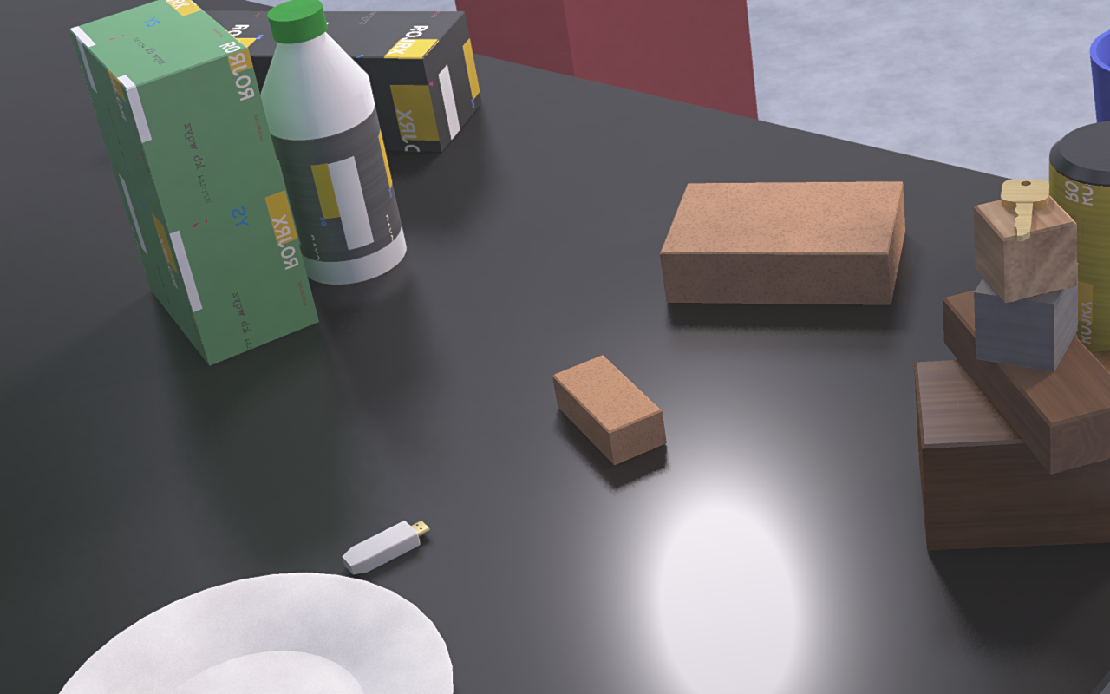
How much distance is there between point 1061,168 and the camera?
76.6 cm

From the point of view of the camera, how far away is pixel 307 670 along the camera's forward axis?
0.76 m

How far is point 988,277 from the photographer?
2.393ft

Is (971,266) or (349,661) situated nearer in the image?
(349,661)

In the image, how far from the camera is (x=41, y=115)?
51.56 inches

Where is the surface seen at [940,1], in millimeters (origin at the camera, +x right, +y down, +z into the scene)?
(717, -643, 3400)

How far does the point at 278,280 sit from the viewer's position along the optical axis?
985 millimetres

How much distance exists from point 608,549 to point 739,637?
0.08 meters

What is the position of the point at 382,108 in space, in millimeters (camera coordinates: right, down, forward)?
(-109, -151, 1159)

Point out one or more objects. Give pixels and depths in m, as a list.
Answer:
- key (1024, 201): 0.716 m
- bottle (329, 151): 0.995 m

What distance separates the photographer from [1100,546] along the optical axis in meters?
0.76

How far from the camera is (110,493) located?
0.90 metres

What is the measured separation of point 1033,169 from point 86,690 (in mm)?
2304

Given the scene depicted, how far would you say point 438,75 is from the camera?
1.15 m

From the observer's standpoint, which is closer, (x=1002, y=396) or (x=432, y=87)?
(x=1002, y=396)

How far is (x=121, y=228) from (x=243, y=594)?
0.41m

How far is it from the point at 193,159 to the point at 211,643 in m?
0.27
